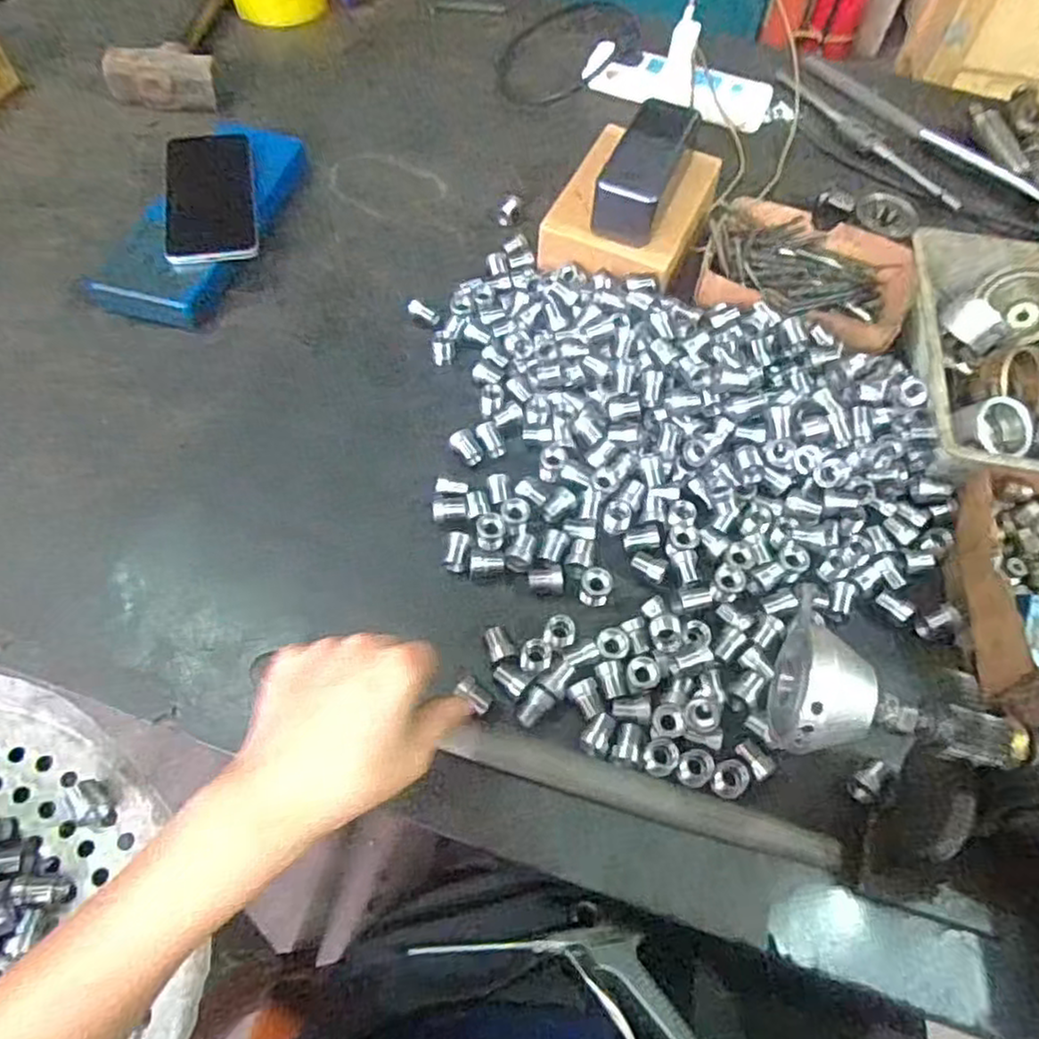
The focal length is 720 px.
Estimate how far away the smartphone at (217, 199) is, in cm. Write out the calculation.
Edges: (211, 134), (211, 263)
True size parallel to the image plane: about 11.5 cm
Size in the image = 263 - 134 = 129 px
Depth = focal length * true size / size in the image = 720 * 11.5 / 129 = 64.2 cm
